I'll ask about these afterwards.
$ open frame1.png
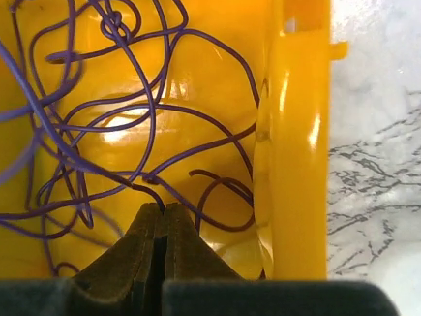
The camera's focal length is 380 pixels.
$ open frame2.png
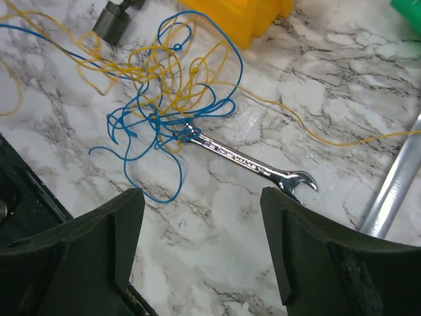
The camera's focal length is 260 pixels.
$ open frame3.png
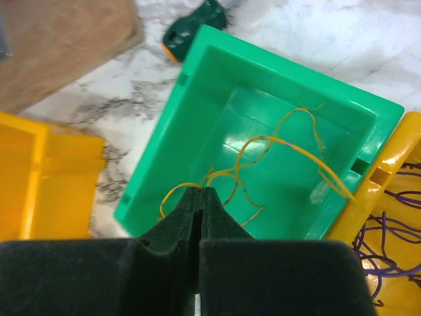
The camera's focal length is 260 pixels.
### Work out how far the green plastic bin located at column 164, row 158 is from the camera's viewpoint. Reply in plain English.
The depth is 18.2cm.

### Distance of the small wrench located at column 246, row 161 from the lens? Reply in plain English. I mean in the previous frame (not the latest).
Estimated at 24.4cm.

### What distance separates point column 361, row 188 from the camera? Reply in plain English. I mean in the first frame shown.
The depth is 14.7cm.

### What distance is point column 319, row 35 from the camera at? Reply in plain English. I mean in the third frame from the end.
6.5cm.

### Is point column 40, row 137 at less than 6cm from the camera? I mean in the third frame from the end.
no

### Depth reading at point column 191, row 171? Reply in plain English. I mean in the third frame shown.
Looks like 23.8cm.

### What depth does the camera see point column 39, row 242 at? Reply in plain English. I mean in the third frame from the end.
About 15.9cm.

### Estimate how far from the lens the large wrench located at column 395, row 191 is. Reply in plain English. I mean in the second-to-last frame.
Roughly 20.0cm from the viewpoint.

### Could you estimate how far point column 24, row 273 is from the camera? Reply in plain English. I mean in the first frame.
15.0cm.

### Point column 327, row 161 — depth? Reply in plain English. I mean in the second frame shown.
It's roughly 22.4cm from the lens.

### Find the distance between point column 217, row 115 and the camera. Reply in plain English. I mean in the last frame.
It's 22.6cm away.

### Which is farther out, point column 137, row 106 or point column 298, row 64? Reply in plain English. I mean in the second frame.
Probably point column 137, row 106.

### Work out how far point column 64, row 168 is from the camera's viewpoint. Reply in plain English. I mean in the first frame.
About 15.2cm.

